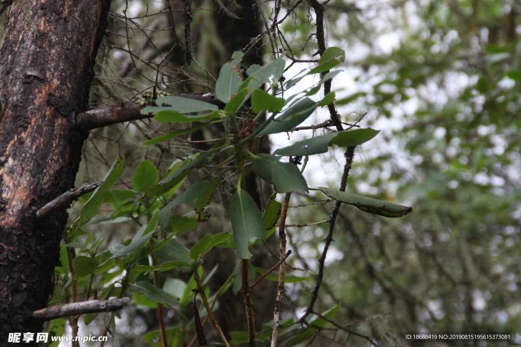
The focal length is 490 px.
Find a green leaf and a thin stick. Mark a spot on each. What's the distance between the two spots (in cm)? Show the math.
Green leaf: pixel (327, 142), depth ≈ 55.1 cm
Thin stick: pixel (80, 309), depth ≈ 57.2 cm
Difference across the image ≈ 34.4 cm
Depth difference = 57.2 - 55.1 = 2.1 cm
Total distance = √(difference across the image² + depth difference²) = √(34.4² + 2.1²) = 34.5 cm
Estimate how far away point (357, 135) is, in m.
0.561
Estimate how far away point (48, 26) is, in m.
0.694
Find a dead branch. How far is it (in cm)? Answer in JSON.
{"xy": [126, 112], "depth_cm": 66.5}
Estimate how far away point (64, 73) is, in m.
0.690
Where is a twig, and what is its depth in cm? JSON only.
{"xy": [329, 233], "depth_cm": 76.7}
